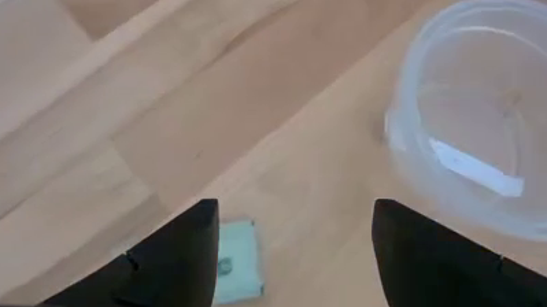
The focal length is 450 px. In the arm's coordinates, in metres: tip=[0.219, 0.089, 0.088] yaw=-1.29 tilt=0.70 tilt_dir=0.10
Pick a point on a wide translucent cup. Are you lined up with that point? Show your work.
Wide translucent cup: pixel (521, 115)
Spot straight below the gripper: (236, 254)
Offset right in the picture ~ 0.156 m
Offset up in the picture ~ 0.074 m
Picture right, in the arm's axes = (cos(yaw), sin(yaw)) = (cos(-1.29), sin(-1.29)) = (0.277, -0.961)
Picture up, in the arm's axes = (-sin(yaw), cos(yaw)) = (0.961, 0.277)
Move = offset right * picture right + offset up * picture up = 0.156 * (0.277, -0.961) + 0.074 * (0.961, 0.277) = (0.114, -0.129) m
Target = tip + move = (0.219, 0.089) + (0.114, -0.129) = (0.333, -0.040) m
Distance to move = sqrt(0.114**2 + (-0.129)**2) = 0.172 m
Lined up (within 0.02 m)? 0.172 >= 0.02, so no
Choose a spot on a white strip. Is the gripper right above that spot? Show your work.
White strip: pixel (475, 165)
Spot straight below the gripper: (236, 254)
Offset right in the picture ~ 0.122 m
Offset up in the picture ~ 0.045 m
Picture right, in the arm's axes = (cos(yaw), sin(yaw)) = (cos(-1.29), sin(-1.29)) = (0.277, -0.961)
Picture up, in the arm's axes = (-sin(yaw), cos(yaw)) = (0.961, 0.277)
Move = offset right * picture right + offset up * picture up = 0.122 * (0.277, -0.961) + 0.045 * (0.961, 0.277) = (0.077, -0.105) m
Target = tip + move = (0.219, 0.089) + (0.077, -0.105) = (0.296, -0.016) m
Distance to move = sqrt(0.077**2 + (-0.105)**2) = 0.130 m
Lined up (within 0.02 m)? 0.130 >= 0.02, so no
